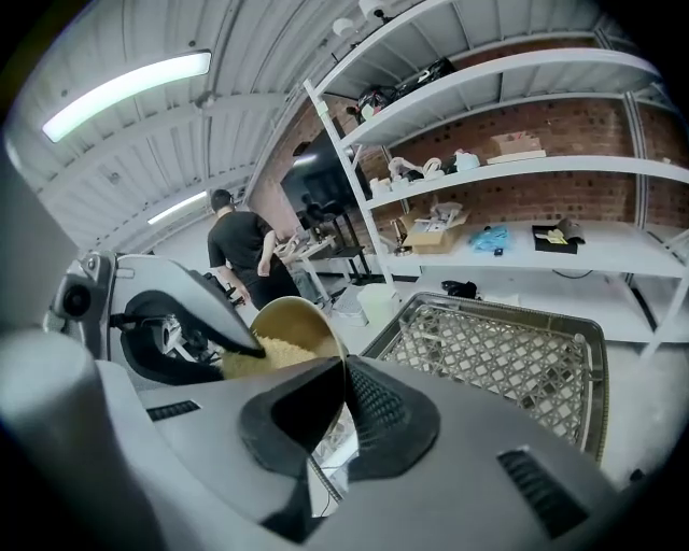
closest between the sponge located at (241,366) and the point at (261,135): the sponge located at (241,366)
the point at (339,144) observed depth: 0.827 metres
the point at (399,277) distance from viewpoint: 1.868 metres
the point at (223,157) depth from viewpoint: 2.089 metres
measured depth of the point at (412,357): 0.388 metres
